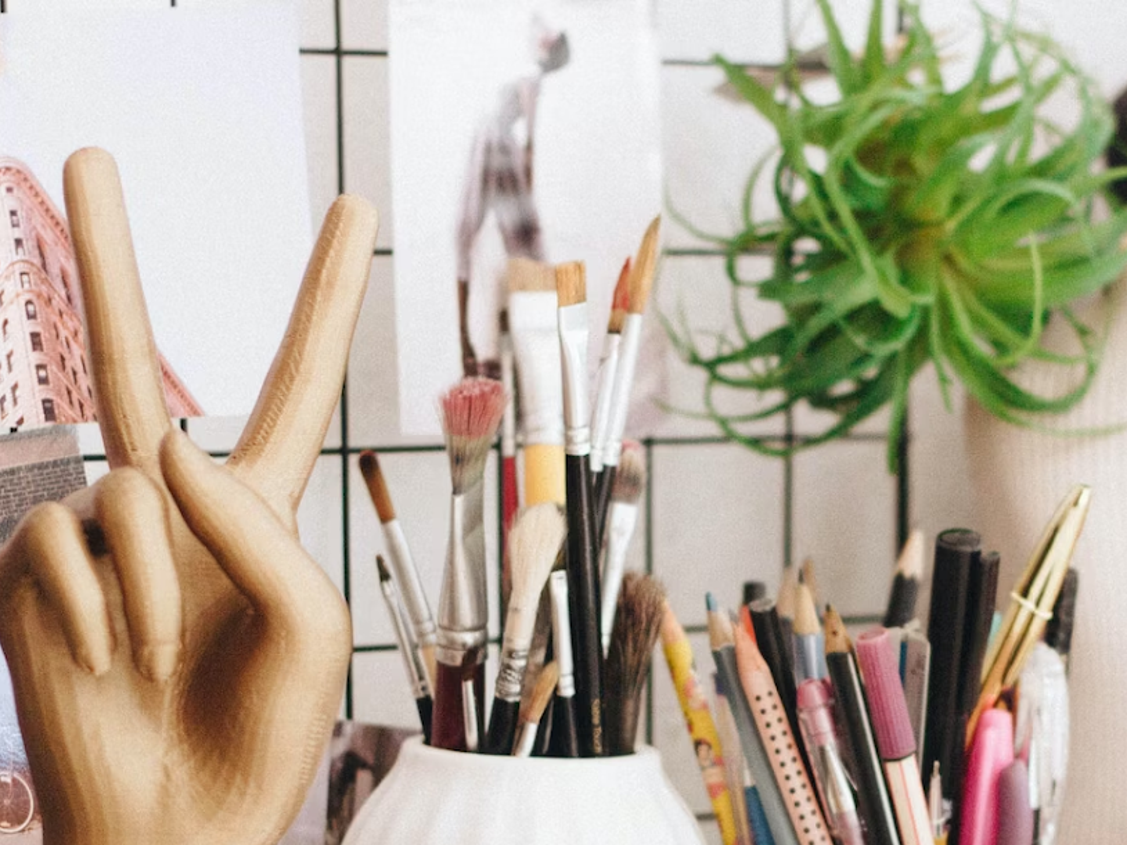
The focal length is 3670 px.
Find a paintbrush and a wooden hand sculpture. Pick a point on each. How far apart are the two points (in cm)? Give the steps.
Paintbrush: at (582, 520), depth ≈ 99.0 cm
Wooden hand sculpture: at (172, 687), depth ≈ 89.7 cm
Difference across the image ≈ 10.5 cm
Depth difference = 99.0 - 89.7 = 9.3 cm
Straight-line distance = √(difference across the image² + depth difference²) = √(10.5² + 9.3²) = 14.0 cm
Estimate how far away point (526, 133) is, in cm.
109.1
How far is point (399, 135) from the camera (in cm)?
107.1
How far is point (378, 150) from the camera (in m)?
1.084
